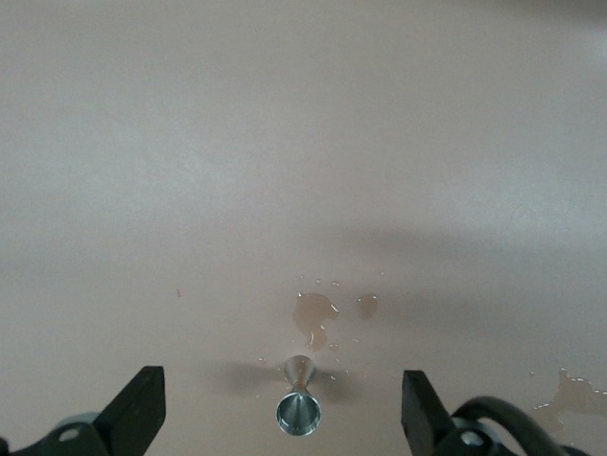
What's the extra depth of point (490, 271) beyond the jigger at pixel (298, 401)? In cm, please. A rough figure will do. about 9 cm
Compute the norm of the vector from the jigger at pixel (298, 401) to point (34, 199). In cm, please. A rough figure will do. about 42 cm
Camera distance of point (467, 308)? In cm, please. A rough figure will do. about 53 cm
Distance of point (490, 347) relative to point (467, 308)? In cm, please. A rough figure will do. about 6 cm
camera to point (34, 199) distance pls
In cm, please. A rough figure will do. about 52 cm
